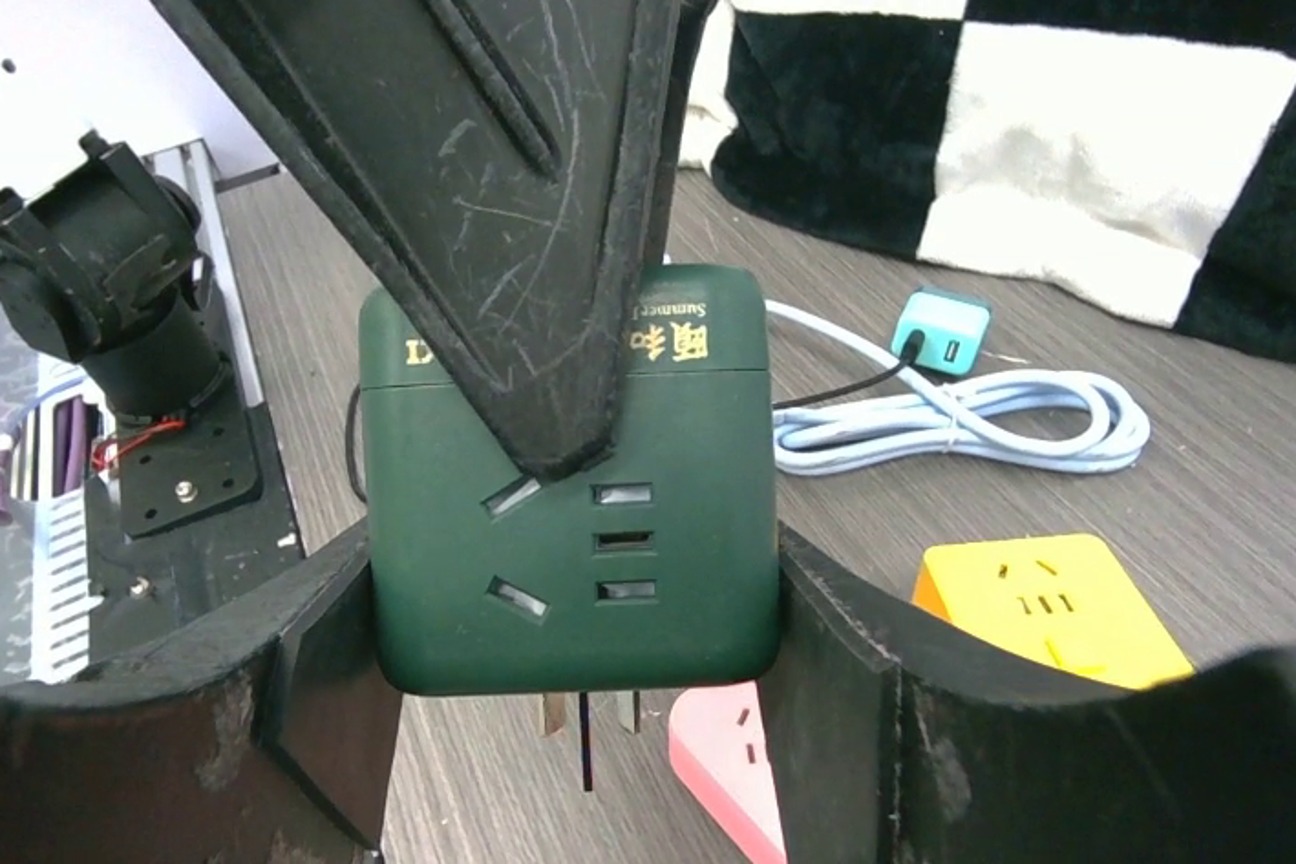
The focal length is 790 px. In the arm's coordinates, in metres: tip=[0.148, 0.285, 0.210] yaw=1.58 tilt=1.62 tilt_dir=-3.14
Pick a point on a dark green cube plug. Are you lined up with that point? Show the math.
Dark green cube plug: pixel (589, 581)
Spot straight below the gripper: (583, 531)
Error right in the picture ≈ 0.005 m
Error up in the picture ≈ -0.032 m
Picture right, in the arm's axes = (cos(yaw), sin(yaw)) = (cos(1.58), sin(1.58)) = (-0.009, 1.000)
Picture up, in the arm's axes = (-sin(yaw), cos(yaw)) = (-1.000, -0.009)
Move = error right · picture right + error up · picture up = 0.005 · (-0.009, 1.000) + (-0.032) · (-1.000, -0.009) = (0.032, 0.005) m
New position = tip + move = (0.148, 0.285) + (0.032, 0.005) = (0.180, 0.290) m
Distance to move = √(0.032² + 0.005²) = 0.032 m
Lined up (within 0.02 m)? 0.032 ≥ 0.02, so no
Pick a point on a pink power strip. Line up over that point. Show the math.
Pink power strip: pixel (719, 758)
Spot straight below the gripper: (583, 531)
Error right in the picture ≈ 0.030 m
Error up in the picture ≈ 0.015 m (measured parallel to the ground, though from here the point appears below the landing spot)
Picture right, in the arm's axes = (cos(yaw), sin(yaw)) = (cos(1.58), sin(1.58)) = (-0.009, 1.000)
Picture up, in the arm's axes = (-sin(yaw), cos(yaw)) = (-1.000, -0.009)
Move = error right · picture right + error up · picture up = 0.030 · (-0.009, 1.000) + 0.015 · (-1.000, -0.009) = (-0.015, 0.030) m
New position = tip + move = (0.148, 0.285) + (-0.015, 0.030) = (0.133, 0.315) m
Distance to move = √((-0.015)² + 0.030²) = 0.034 m
Lined up to begin with (within 0.02 m)? 0.034 ≥ 0.02, so no
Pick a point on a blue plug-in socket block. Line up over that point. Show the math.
Blue plug-in socket block: pixel (949, 316)
Spot straight below the gripper: (583, 531)
Error right in the picture ≈ 0.168 m
Error up in the picture ≈ 0.227 m
Picture right, in the arm's axes = (cos(yaw), sin(yaw)) = (cos(1.58), sin(1.58)) = (-0.009, 1.000)
Picture up, in the arm's axes = (-sin(yaw), cos(yaw)) = (-1.000, -0.009)
Move = error right · picture right + error up · picture up = 0.168 · (-0.009, 1.000) + 0.227 · (-1.000, -0.009) = (-0.229, 0.166) m
New position = tip + move = (0.148, 0.285) + (-0.229, 0.166) = (-0.081, 0.451) m
Distance to move = √((-0.229)² + 0.166²) = 0.283 m
Lined up to begin with (within 0.02 m)? 0.283 ≥ 0.02, so no
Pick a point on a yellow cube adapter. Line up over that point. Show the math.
Yellow cube adapter: pixel (1042, 594)
Spot straight below the gripper: (583, 531)
Error right in the picture ≈ 0.130 m
Error up in the picture ≈ 0.040 m (measured parallel to the ground, though from here the point appears below the landing spot)
Picture right, in the arm's axes = (cos(yaw), sin(yaw)) = (cos(1.58), sin(1.58)) = (-0.009, 1.000)
Picture up, in the arm's axes = (-sin(yaw), cos(yaw)) = (-1.000, -0.009)
Move = error right · picture right + error up · picture up = 0.130 · (-0.009, 1.000) + 0.040 · (-1.000, -0.009) = (-0.041, 0.130) m
New position = tip + move = (0.148, 0.285) + (-0.041, 0.130) = (0.107, 0.415) m
Distance to move = √((-0.041)² + 0.130²) = 0.136 m
Lined up to begin with (within 0.02 m)? 0.136 ≥ 0.02, so no
